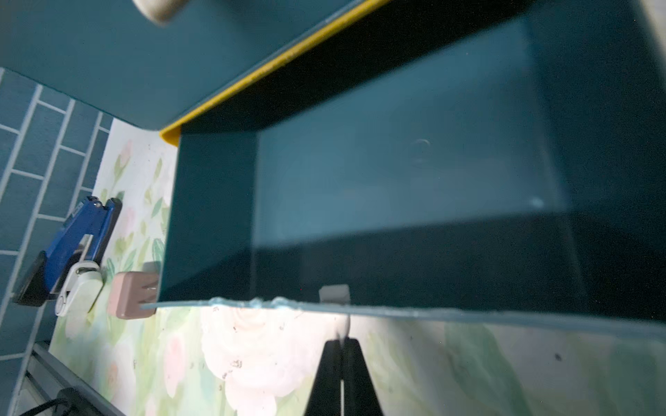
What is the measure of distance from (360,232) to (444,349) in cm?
6.4

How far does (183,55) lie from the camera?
0.084 meters

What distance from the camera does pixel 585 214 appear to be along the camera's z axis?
0.083m

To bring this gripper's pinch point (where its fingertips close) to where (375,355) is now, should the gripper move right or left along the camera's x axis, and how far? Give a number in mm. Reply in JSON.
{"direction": "right", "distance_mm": 20}

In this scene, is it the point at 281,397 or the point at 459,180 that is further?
the point at 281,397

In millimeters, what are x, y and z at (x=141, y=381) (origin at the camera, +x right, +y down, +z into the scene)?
(-185, 149, 223)

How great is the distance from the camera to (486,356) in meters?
0.097

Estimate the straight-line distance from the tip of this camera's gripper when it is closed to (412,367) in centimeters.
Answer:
4.2

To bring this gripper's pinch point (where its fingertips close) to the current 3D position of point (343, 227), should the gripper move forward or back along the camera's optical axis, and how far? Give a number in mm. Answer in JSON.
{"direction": "forward", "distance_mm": 38}

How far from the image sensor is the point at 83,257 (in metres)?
0.328

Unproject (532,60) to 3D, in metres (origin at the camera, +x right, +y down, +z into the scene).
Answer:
(0.085, -0.062, 0.100)

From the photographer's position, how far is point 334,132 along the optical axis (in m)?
0.144

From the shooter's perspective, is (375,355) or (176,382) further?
(176,382)

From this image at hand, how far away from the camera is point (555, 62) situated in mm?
88

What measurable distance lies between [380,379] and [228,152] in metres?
0.153

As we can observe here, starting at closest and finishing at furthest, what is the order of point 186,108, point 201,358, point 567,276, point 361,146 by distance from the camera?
point 567,276, point 186,108, point 361,146, point 201,358

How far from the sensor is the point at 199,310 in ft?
0.652

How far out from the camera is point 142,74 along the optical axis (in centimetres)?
9.1

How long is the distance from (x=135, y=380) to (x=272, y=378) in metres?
0.182

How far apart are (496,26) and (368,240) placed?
11.3 centimetres

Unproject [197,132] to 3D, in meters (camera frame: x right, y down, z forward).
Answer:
(-0.082, -0.045, 0.140)

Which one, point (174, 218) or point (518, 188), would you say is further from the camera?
point (174, 218)

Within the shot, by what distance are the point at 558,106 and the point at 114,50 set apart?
163mm

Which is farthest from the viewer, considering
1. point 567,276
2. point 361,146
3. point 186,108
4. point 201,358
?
point 201,358

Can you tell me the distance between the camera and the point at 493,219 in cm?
10.0

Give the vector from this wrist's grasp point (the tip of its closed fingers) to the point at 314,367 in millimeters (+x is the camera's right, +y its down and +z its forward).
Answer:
(-12, 32, 40)
